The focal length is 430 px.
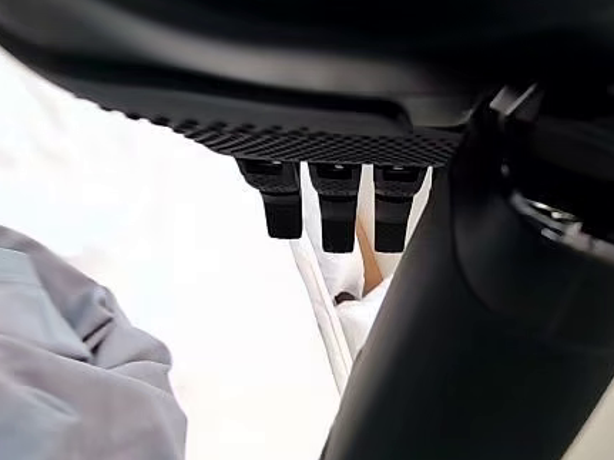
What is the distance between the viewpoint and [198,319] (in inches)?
15.20

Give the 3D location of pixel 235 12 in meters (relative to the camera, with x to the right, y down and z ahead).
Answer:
(-0.008, -0.025, 0.053)

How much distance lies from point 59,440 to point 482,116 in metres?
0.233

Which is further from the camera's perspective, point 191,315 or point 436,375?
point 191,315

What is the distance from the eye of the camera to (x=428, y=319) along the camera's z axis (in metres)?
0.066

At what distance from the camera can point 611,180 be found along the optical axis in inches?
2.26

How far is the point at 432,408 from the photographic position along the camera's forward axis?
6.7cm

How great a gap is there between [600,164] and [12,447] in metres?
0.235

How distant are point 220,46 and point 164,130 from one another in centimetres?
49.0

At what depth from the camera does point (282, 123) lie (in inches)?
2.75

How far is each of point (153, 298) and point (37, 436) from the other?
0.141m

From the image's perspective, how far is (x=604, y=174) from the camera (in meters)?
0.057

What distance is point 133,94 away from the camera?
0.220 ft

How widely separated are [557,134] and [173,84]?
5.5 cm

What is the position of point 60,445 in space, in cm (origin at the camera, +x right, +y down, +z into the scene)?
(-11.0, 9.8, 21.3)

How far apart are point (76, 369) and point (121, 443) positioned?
0.158 ft

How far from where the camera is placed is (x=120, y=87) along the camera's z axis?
6.6 centimetres

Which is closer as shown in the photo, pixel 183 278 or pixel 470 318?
pixel 470 318

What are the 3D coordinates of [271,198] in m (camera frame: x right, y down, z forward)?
(-0.011, -0.010, 0.138)

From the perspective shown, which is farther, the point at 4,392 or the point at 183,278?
the point at 183,278

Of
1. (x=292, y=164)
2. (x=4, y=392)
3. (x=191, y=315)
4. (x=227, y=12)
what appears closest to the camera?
(x=227, y=12)

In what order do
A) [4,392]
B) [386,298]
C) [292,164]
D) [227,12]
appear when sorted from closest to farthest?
[227,12], [386,298], [292,164], [4,392]

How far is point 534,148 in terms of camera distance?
5.8 centimetres
